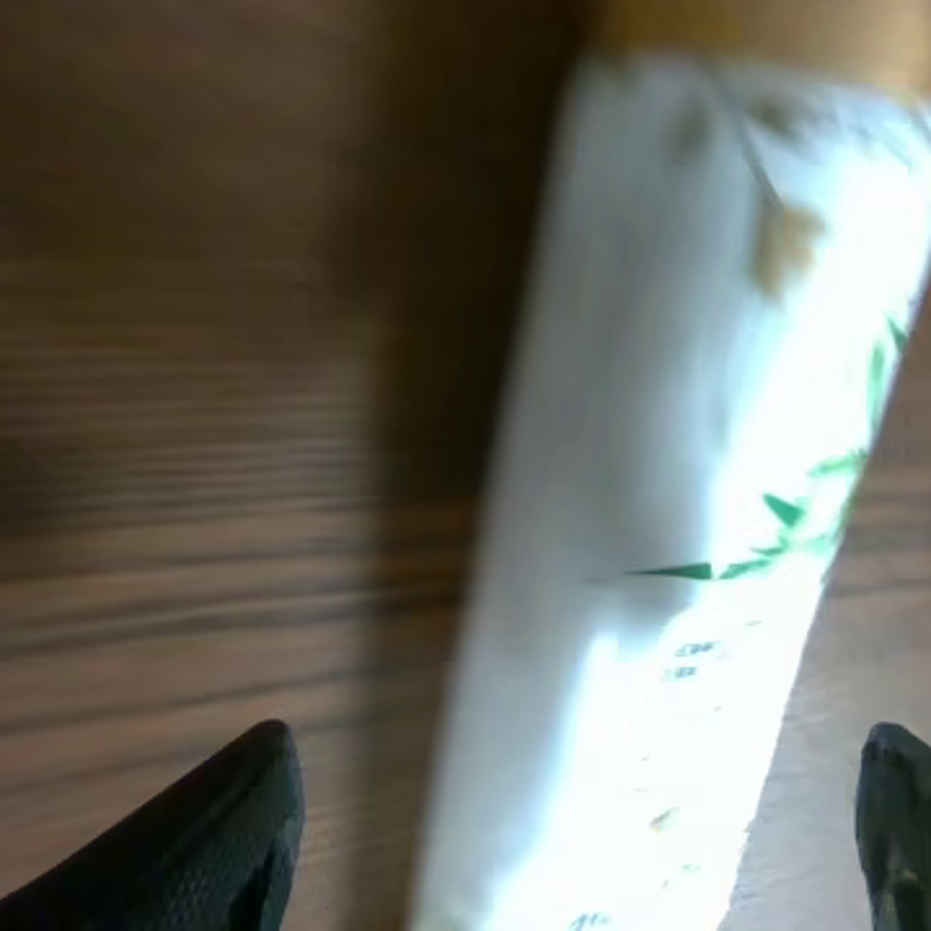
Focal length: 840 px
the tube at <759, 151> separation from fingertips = 8 cm
